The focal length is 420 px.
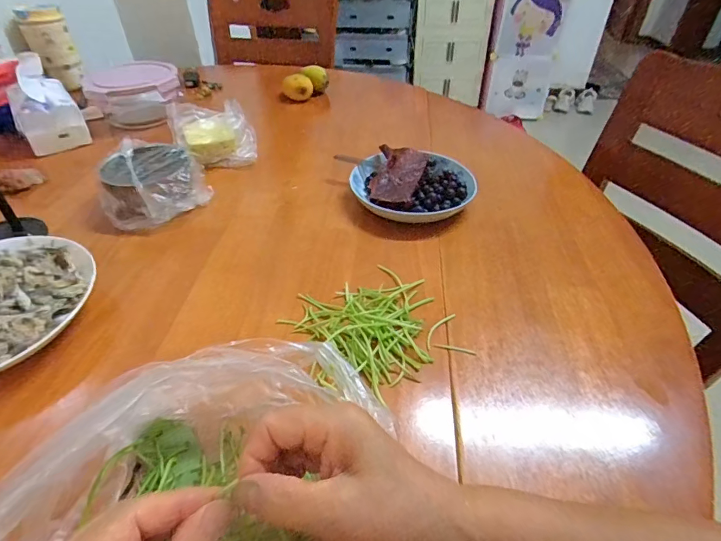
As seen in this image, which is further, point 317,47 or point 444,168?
point 317,47

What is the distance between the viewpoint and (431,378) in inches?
15.20

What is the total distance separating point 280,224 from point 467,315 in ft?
0.91

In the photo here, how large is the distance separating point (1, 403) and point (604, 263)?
630mm

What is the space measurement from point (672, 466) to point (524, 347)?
0.14 meters

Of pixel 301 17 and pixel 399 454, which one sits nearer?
pixel 399 454

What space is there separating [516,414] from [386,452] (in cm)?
18.5

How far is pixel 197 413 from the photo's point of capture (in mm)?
317

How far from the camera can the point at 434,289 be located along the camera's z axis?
472 millimetres

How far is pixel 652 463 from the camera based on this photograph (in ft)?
1.07

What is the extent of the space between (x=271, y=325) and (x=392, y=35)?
2.45m

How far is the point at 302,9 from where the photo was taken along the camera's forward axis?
1.30 m

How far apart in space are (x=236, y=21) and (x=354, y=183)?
107.6 cm

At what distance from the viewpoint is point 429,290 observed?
18.50 inches

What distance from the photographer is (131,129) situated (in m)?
0.84

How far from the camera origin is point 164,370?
30.1cm

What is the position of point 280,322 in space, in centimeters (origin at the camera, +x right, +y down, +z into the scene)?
(-8.4, 5.4, 43.8)

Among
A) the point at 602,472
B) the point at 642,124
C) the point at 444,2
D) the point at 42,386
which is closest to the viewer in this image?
the point at 602,472

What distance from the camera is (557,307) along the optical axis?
0.45 m

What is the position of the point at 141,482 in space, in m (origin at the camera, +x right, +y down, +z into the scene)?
(-0.166, 0.160, 0.315)

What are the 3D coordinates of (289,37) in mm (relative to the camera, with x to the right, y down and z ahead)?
(-234, -761, 1365)

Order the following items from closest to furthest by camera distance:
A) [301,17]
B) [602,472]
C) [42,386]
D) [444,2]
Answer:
1. [602,472]
2. [42,386]
3. [301,17]
4. [444,2]

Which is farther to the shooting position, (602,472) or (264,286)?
(264,286)
